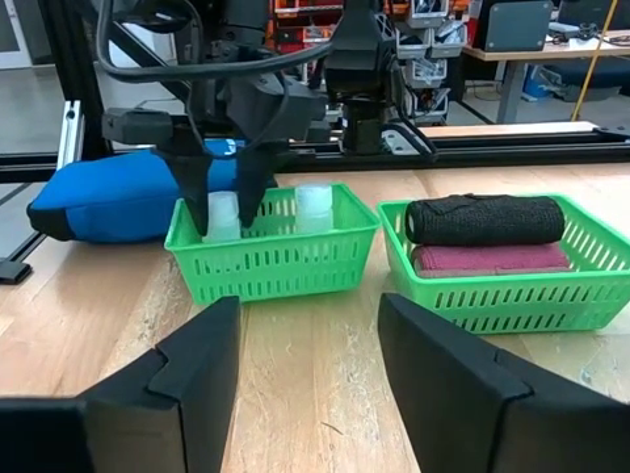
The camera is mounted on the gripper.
<question>Which vertical edge of the picture, right or left, is furthest from the black roll?
1. left 2. right</question>
<answer>1.</answer>
<question>As the camera sees it, are both 'the gripper isn't left of the black roll' and 'the black roll isn't right of the gripper' true?
1. no 2. yes</question>
<answer>1.</answer>
